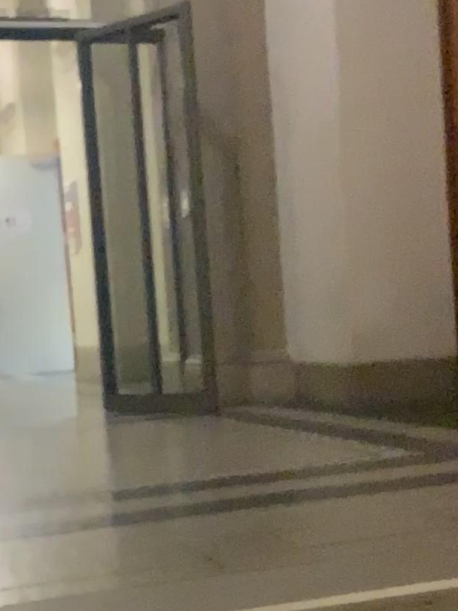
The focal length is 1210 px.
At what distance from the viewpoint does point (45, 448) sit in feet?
14.1

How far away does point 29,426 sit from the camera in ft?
16.0

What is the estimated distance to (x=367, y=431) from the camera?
4264 millimetres

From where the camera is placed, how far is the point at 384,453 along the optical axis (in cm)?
372

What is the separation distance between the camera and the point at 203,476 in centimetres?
351

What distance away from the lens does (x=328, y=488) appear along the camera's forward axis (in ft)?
10.5
